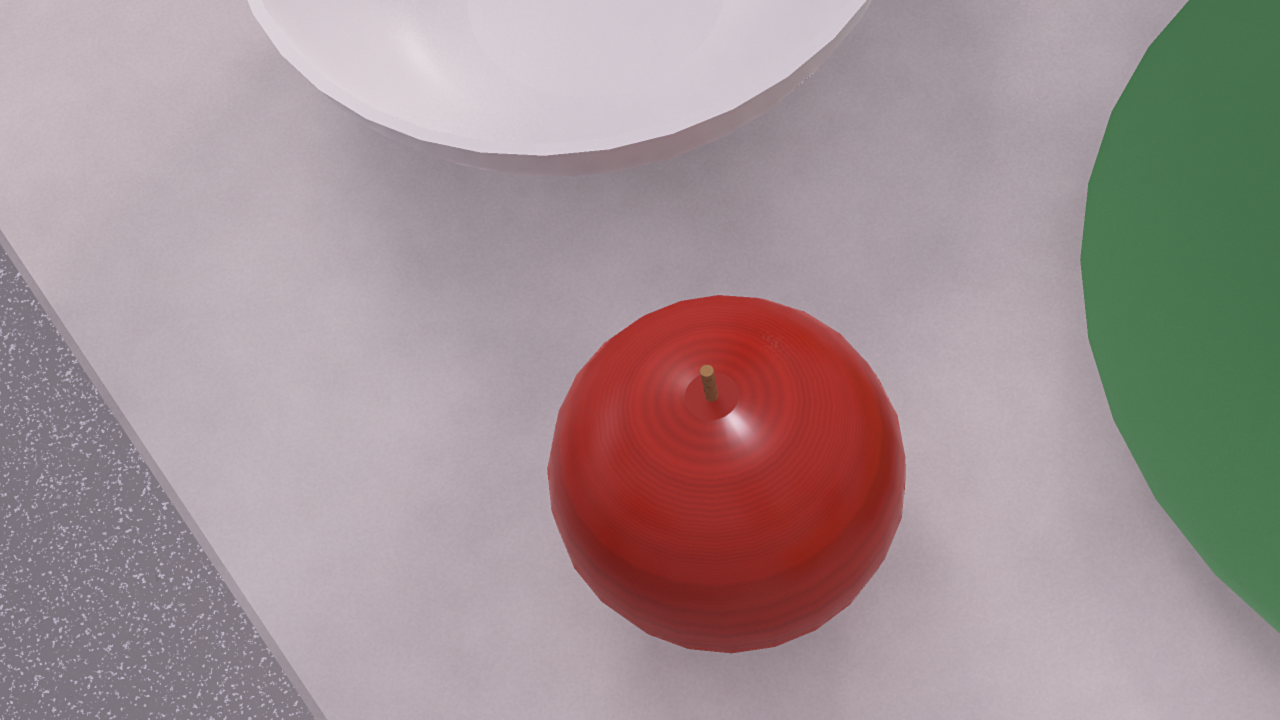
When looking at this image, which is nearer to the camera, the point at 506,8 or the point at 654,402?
the point at 654,402

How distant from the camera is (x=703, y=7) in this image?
563 mm

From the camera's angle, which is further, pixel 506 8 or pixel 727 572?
pixel 506 8

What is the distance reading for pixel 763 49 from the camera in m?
0.549

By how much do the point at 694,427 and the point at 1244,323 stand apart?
0.447 feet

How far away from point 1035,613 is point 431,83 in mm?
193

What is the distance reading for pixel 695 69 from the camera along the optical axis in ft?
1.817

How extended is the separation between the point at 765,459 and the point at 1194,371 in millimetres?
111

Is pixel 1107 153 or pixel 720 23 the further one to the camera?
pixel 720 23

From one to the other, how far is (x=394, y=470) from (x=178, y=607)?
2.350 feet

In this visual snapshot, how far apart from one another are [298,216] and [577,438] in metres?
0.133

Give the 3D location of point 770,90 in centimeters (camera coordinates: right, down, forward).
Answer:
(2.8, -5.8, 49.5)

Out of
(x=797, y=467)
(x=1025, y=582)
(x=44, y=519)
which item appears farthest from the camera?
(x=44, y=519)

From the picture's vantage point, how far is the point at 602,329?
52.7cm

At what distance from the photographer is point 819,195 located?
0.538 m

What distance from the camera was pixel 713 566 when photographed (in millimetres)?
437

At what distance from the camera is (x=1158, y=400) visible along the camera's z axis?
1.597 ft

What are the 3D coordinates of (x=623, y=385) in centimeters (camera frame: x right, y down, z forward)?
(-0.3, 0.5, 44.7)

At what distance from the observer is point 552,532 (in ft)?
1.654

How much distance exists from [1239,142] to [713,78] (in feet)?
0.403

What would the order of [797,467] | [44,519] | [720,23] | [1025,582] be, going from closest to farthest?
1. [797,467]
2. [1025,582]
3. [720,23]
4. [44,519]

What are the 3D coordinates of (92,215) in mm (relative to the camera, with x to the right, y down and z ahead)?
(-133, -35, 560)

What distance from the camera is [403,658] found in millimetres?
494
